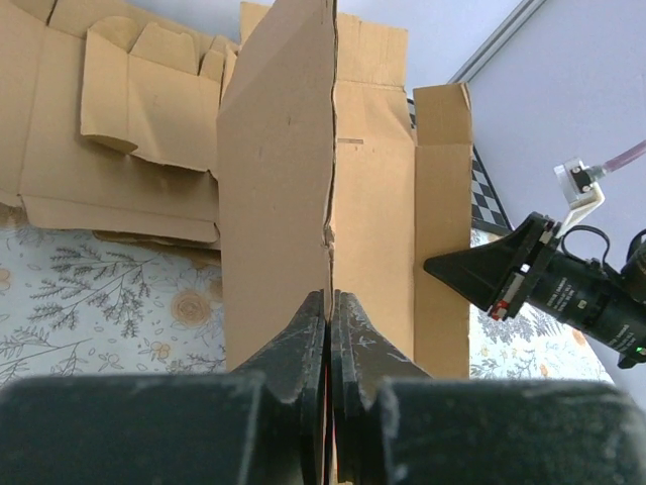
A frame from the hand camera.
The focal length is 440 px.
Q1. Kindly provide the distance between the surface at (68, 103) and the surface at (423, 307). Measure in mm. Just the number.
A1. 435

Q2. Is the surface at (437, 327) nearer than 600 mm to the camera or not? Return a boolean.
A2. true

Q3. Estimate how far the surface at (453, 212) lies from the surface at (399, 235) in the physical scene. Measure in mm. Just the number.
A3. 59

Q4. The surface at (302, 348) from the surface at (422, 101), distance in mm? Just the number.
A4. 382

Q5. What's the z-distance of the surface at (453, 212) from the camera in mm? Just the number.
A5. 433

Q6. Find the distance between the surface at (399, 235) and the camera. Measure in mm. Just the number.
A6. 440

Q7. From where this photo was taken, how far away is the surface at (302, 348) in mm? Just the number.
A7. 92

